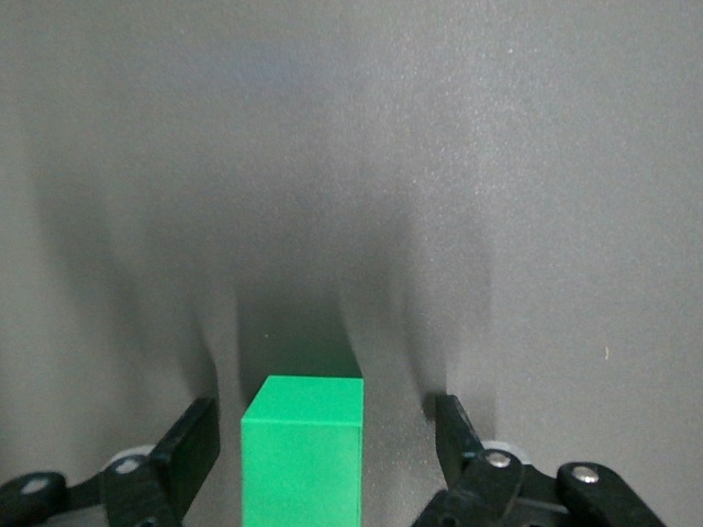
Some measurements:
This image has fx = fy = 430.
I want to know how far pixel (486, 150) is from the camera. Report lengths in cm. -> 14.2 centimetres
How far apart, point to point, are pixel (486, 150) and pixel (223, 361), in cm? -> 11.7 centimetres
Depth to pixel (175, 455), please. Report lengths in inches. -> 4.7 inches
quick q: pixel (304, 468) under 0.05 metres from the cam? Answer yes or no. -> No
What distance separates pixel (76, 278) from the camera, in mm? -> 149 millimetres
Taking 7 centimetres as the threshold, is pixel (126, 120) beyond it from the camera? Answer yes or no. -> Yes
